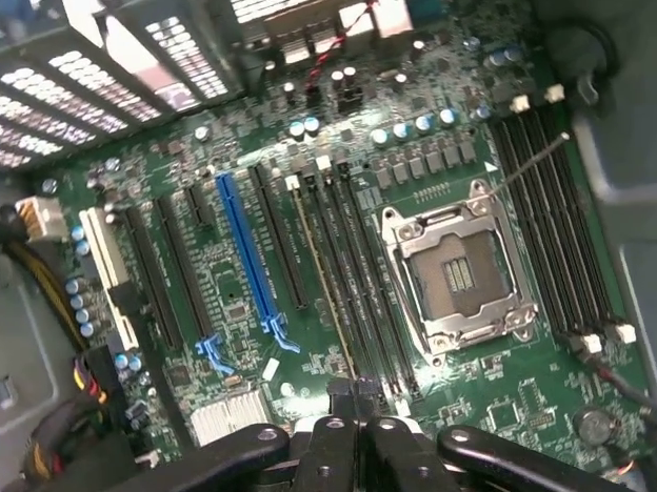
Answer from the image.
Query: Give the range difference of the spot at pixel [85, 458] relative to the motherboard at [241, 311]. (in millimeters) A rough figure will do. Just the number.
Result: -54
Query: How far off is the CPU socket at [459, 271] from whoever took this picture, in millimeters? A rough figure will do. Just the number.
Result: 250
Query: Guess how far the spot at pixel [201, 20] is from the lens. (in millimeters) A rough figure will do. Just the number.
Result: 167
